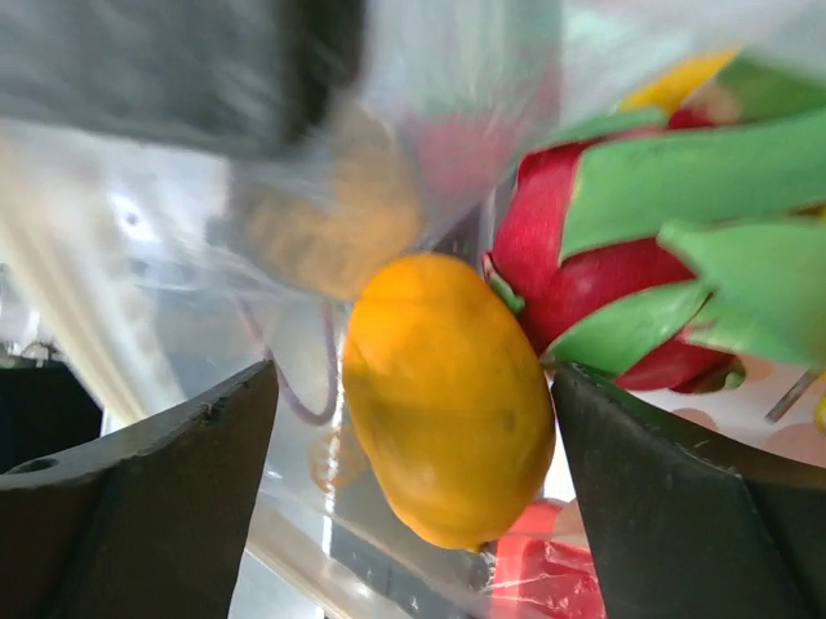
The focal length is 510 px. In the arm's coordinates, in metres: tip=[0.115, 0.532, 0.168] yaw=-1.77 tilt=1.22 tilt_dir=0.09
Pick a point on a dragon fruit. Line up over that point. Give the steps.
Dragon fruit: at (645, 245)
Where the gripper would land: (410, 365)
Error right in the picture ≈ 0.065 m
Error up in the picture ≈ 0.025 m
Picture right, in the arm's axes = (cos(yaw), sin(yaw)) = (cos(-1.77), sin(-1.77)) = (-0.198, -0.980)
Picture up, in the arm's axes = (-sin(yaw), cos(yaw)) = (0.980, -0.198)
Move = error right * picture right + error up * picture up = 0.065 * (-0.198, -0.980) + 0.025 * (0.980, -0.198) = (0.012, -0.069) m
New position = tip + move = (0.115, 0.532) + (0.012, -0.069) = (0.127, 0.463) m
Distance to move = sqrt(0.012^2 + (-0.069)^2) = 0.070 m
Lined up before moving (within 0.02 m)? 0.070 >= 0.02, so no
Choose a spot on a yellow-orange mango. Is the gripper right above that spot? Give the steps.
Yellow-orange mango: at (445, 400)
Where the gripper would land: (410, 365)
Error right in the picture ≈ 0.015 m
Error up in the picture ≈ -0.011 m
Picture right, in the arm's axes = (cos(yaw), sin(yaw)) = (cos(-1.77), sin(-1.77)) = (-0.198, -0.980)
Picture up, in the arm's axes = (-sin(yaw), cos(yaw)) = (0.980, -0.198)
Move = error right * picture right + error up * picture up = 0.015 * (-0.198, -0.980) + (-0.011) * (0.980, -0.198) = (-0.014, -0.013) m
New position = tip + move = (0.115, 0.532) + (-0.014, -0.013) = (0.101, 0.519) m
Distance to move = sqrt((-0.014)^2 + (-0.013)^2) = 0.019 m
Lined up (within 0.02 m)? 0.019 < 0.02, so yes
